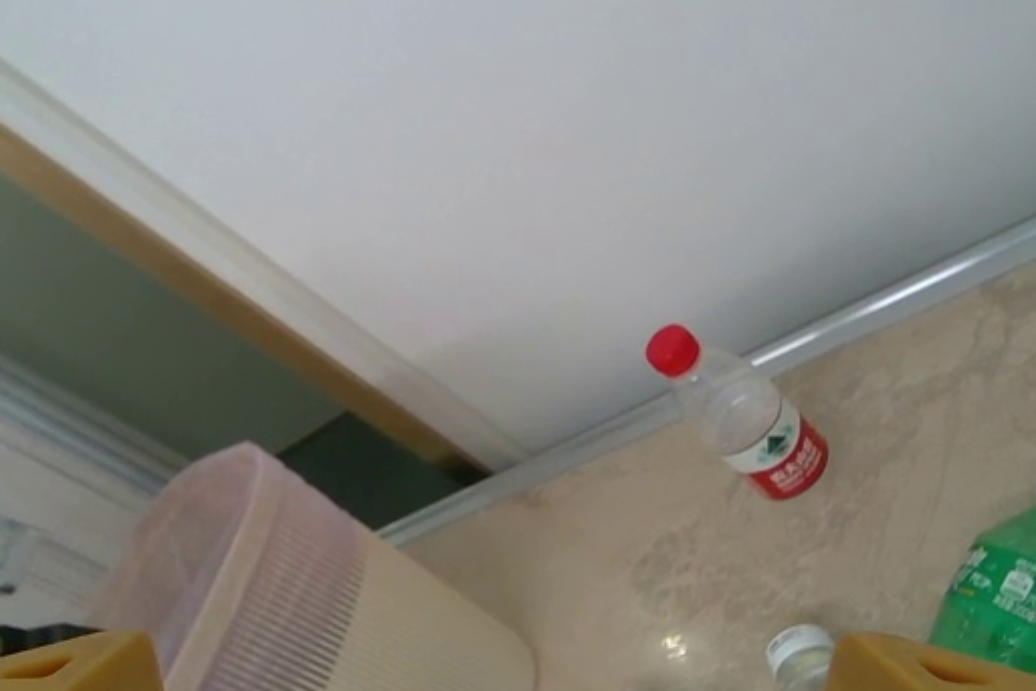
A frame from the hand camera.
1. With pixel x growing to the right, is the x of the green bottle located at (1022,609) minus the x of the cap located at (673,352) positive or negative?
positive
2. Is it a mistake to think the red-capped bottle located at (744,417) is smaller in real life than the cap located at (673,352)?
yes
3. If you could just squeeze the cap located at (673,352) through an opening, would the red-capped bottle located at (744,417) make it through that same opening?
no
4. After a horizontal flip of the picture, would the cap located at (673,352) sit further to the left or right than the green bottle located at (1022,609)?
right
5. Dragging the red-capped bottle located at (744,417) to the left in the image: away from the centre or toward the centre?
toward the centre
6. In pixel coordinates with the origin at the top-left and y increasing downward, which has the larger y value: the red-capped bottle located at (744,417) or the green bottle located at (1022,609)?
the green bottle
